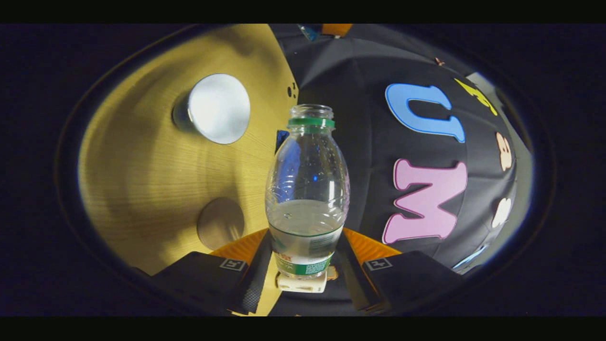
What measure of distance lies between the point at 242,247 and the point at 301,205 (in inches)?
2.41

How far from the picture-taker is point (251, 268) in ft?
0.230

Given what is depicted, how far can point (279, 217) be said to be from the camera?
0.096m

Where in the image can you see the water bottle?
(308, 189)

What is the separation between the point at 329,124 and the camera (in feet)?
0.324

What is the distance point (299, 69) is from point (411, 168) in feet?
1.753

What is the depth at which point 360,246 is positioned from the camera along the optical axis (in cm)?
9.5

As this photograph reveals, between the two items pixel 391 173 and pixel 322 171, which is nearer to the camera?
pixel 322 171

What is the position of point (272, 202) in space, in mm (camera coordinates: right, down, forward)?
(-21, 24, 99)

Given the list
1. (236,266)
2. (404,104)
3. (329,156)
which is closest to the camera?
(236,266)

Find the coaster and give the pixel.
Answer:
(221, 223)

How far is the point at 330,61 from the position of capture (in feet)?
1.209

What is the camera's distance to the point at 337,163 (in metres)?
0.097

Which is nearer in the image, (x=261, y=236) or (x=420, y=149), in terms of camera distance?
(x=261, y=236)

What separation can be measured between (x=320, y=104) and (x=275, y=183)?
448 millimetres

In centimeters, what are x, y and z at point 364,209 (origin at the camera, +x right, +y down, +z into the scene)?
(21.3, 15.0, 47.8)

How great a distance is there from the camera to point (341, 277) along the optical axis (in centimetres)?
47.8

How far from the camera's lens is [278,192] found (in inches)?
3.75

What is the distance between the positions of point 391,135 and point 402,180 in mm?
175
